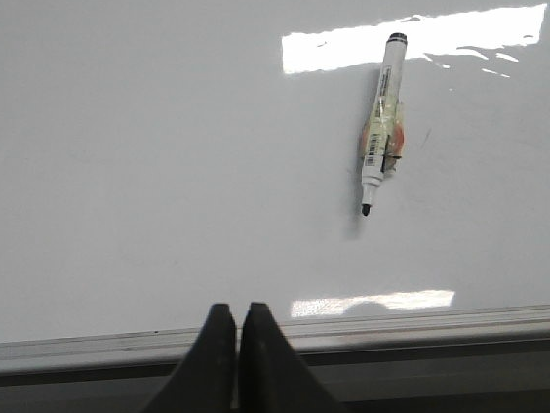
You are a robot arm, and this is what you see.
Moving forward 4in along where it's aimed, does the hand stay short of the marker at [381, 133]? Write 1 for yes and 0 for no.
1

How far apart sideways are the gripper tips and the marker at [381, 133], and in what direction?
Right 10.1cm

